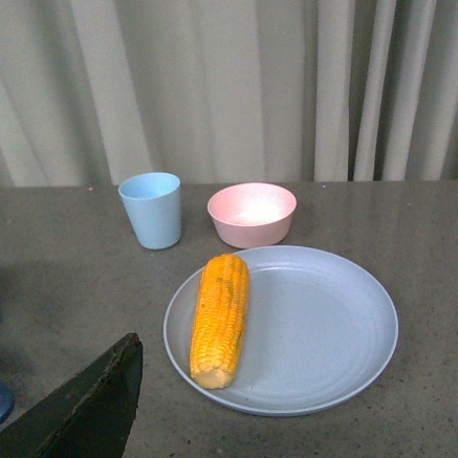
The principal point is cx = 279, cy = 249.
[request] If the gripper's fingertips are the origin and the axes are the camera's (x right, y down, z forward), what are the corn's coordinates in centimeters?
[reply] (-6.0, 4.3, 26.9)
